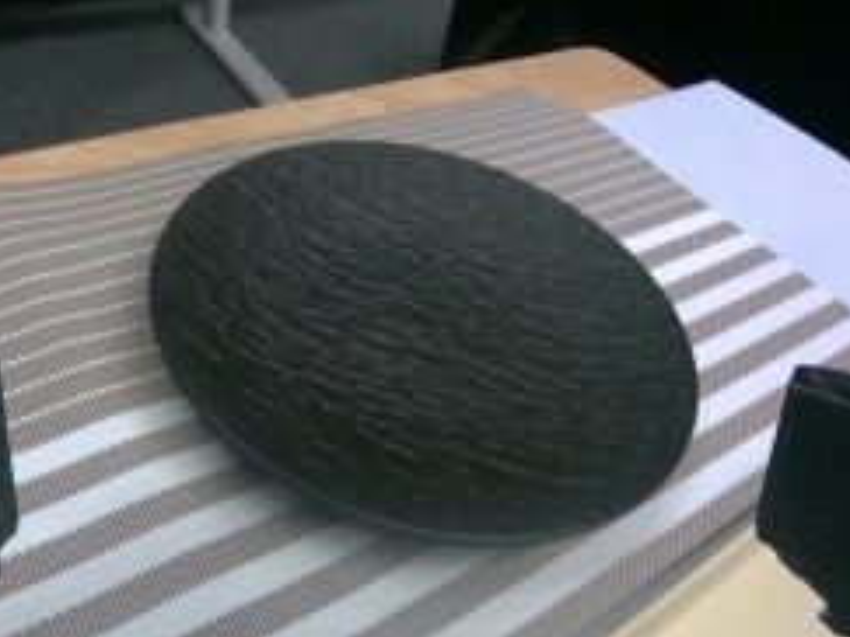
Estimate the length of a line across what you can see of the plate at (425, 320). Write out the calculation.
Real size ≈ 20.1 cm
Opposite edges: (160, 246), (687, 435)
Size in the image = √((687 - 160)² + (435 - 246)²) = 560 px
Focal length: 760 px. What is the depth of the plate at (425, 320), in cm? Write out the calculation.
Depth = focal length × real size / size in the image = 760 × 20.1 / 560 = 27.3 cm
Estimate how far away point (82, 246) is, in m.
0.31
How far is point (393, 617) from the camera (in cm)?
22.6
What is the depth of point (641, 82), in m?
0.54
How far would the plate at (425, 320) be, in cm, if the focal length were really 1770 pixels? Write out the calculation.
Depth = focal length × real size / size in the image = 1770 × 20.1 / 560 = 63.5 cm
